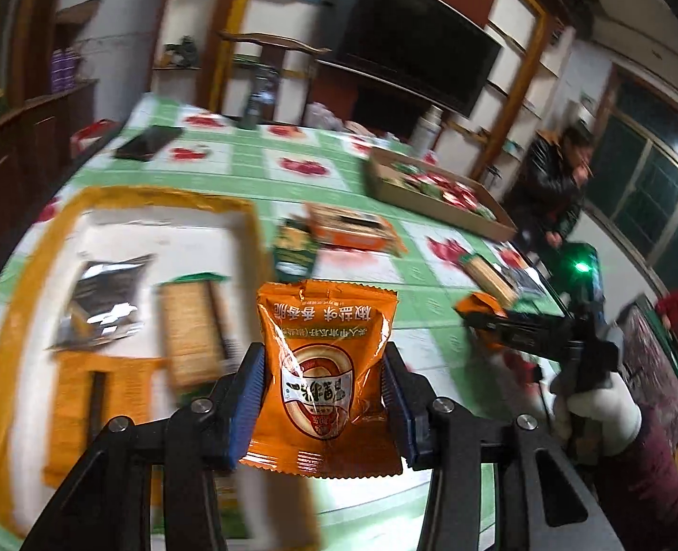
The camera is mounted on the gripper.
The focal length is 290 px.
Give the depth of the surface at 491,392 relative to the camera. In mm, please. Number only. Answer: 246
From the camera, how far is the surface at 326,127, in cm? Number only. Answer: 144.9
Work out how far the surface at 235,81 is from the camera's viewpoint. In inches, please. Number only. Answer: 49.2
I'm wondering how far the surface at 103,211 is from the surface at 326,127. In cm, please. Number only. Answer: 145.0
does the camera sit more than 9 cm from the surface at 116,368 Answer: yes
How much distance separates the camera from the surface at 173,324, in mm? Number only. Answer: 173
